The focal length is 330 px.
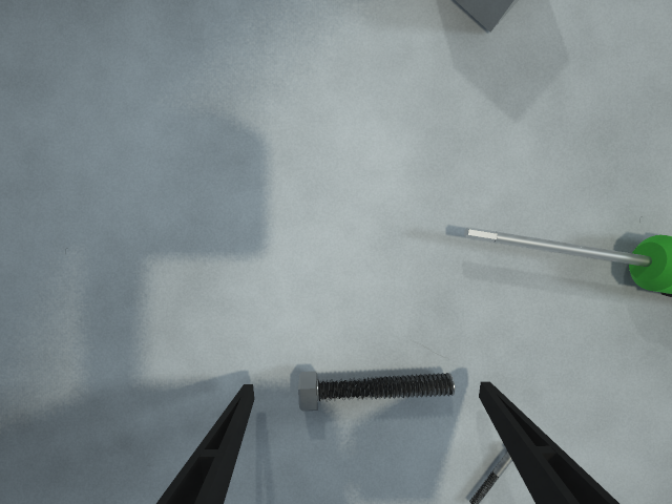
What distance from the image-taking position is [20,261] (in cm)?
12.2

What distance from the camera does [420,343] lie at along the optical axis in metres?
0.124

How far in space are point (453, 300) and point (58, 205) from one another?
15.2 cm

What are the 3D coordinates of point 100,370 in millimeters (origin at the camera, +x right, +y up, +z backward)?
(-89, -45, -123)

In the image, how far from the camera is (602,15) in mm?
122

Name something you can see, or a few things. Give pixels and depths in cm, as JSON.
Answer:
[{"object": "screwdriver", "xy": [645, 269], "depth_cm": 11.3}, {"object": "bolt", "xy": [372, 387], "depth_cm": 11.6}]

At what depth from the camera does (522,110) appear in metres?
0.122

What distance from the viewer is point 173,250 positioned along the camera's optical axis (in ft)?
0.402

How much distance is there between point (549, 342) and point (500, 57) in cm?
10.9

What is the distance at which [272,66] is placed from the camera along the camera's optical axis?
0.122 metres

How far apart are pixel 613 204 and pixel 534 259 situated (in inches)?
1.43

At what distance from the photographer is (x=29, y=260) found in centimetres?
12.2

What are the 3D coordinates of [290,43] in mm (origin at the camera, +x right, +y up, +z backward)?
(-17, 77, -121)

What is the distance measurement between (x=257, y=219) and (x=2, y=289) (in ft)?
0.325

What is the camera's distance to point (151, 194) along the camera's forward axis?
0.401 ft
